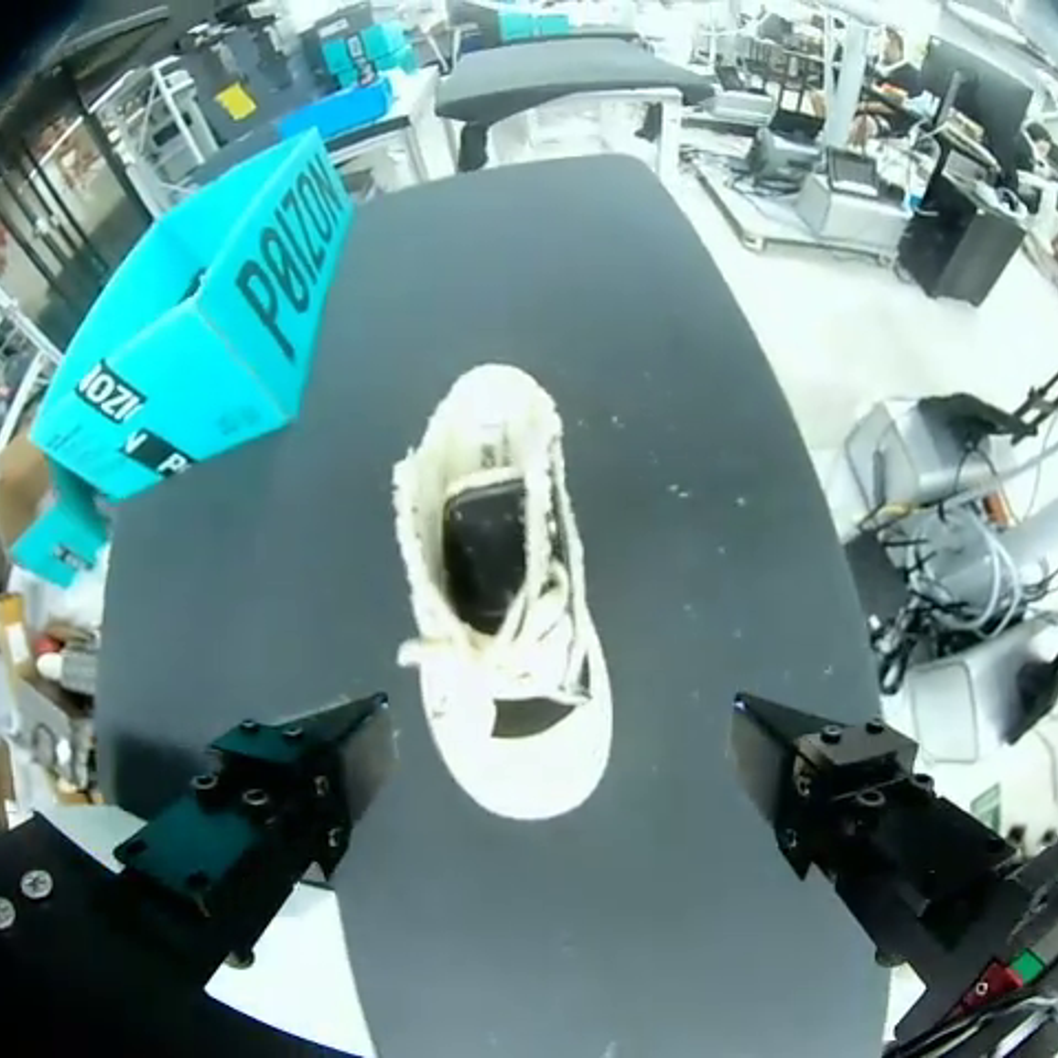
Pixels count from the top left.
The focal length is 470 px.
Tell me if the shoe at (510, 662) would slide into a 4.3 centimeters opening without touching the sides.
Nope.
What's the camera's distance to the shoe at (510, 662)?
18.8 centimeters.
